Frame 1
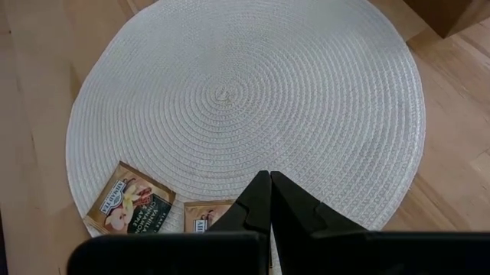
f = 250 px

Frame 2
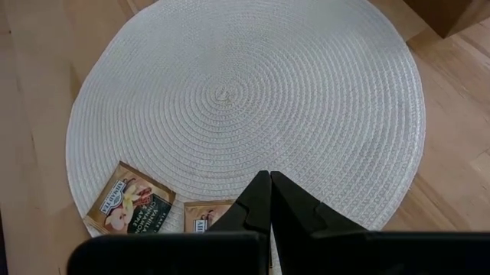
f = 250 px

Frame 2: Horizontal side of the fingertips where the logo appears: left
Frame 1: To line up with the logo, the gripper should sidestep left.
